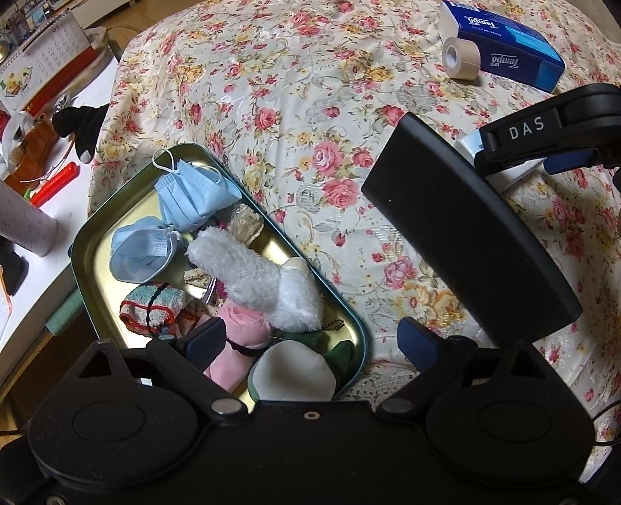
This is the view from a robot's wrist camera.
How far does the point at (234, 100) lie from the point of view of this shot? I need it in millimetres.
Roughly 252 millimetres
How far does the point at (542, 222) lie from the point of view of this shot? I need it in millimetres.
Roughly 182 millimetres
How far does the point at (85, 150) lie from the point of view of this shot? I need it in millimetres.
Roughly 326 millimetres
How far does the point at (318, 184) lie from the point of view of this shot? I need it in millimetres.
Roughly 218 millimetres
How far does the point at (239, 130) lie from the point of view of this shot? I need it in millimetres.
Roughly 250 millimetres
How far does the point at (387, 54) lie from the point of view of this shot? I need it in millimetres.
Roughly 247 millimetres
